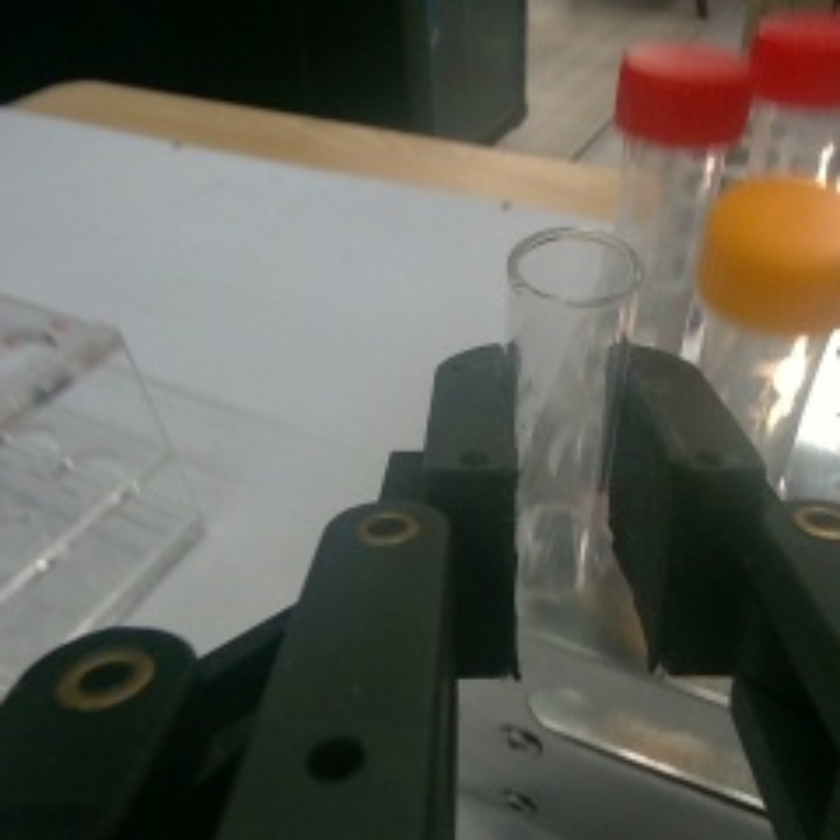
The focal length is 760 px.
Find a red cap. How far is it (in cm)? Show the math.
Pixel: (684, 82)
Edges: (617, 94), (750, 94)
Size in pixels = 750 − 617 = 133 px
Actual size ≈ 2.0 cm
Distance from the camera = focal length × actual size ÷ size in pixels = 760 × 2.0 ÷ 133 = 11.4 cm
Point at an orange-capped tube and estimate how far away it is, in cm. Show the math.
Pixel: (792, 239)
Edges: (722, 393), (820, 188)
Size in pixels = √((820 − 722)² + (393 − 188)²) = 227 px
Actual size ≈ 2.8 cm
Distance from the camera = focal length × actual size ÷ size in pixels = 760 × 2.8 ÷ 227 = 9.4 cm
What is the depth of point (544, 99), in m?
2.390
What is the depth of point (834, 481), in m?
0.132
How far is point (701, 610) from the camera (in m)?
0.082
